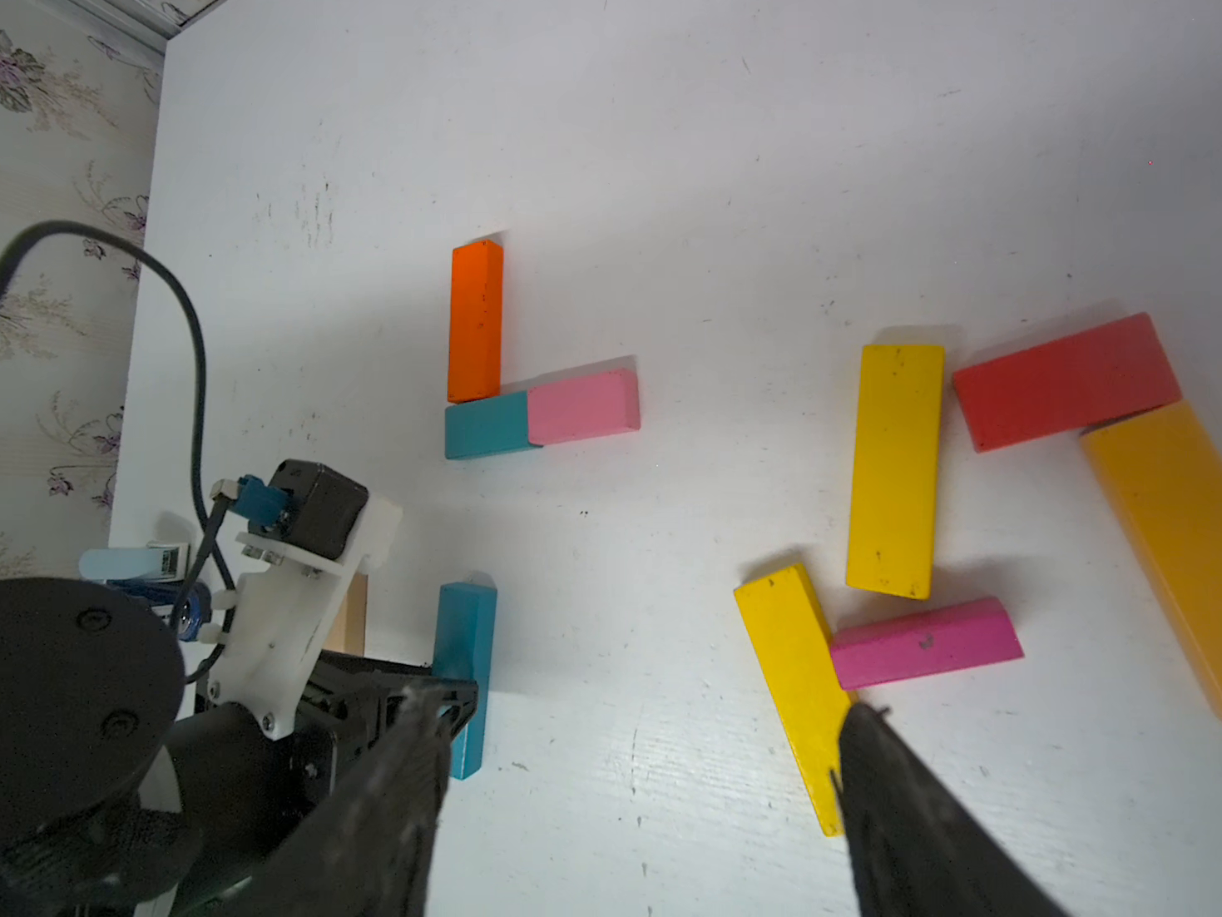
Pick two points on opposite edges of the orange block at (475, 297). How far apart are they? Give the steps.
Actual span ~ 8.9 cm
Edges: (473, 400), (477, 241)
Span in pixels = sqrt((477 - 473)**2 + (400 - 241)**2) = 159 px
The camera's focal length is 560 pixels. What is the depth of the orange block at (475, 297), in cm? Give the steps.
Depth = focal length * actual span / span in pixels = 560 * 8.9 / 159 = 31.3 cm
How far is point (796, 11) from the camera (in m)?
0.276
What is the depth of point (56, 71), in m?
0.575
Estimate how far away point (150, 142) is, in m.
0.639
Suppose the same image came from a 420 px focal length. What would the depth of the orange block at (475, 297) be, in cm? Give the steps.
Depth = focal length * actual span / span in pixels = 420 * 8.9 / 159 = 23.5 cm
